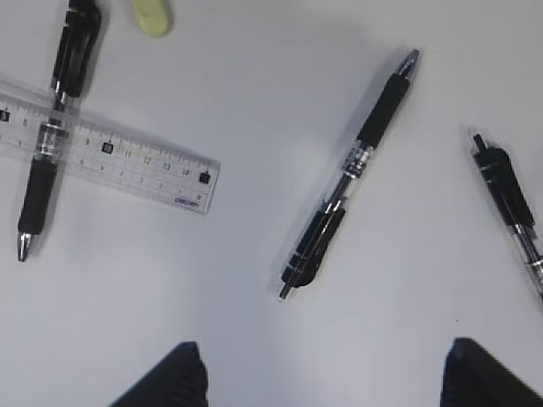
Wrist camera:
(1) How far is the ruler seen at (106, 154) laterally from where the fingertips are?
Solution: Best guess: 10.7cm left.
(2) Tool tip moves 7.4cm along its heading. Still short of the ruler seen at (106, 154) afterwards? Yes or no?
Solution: Yes
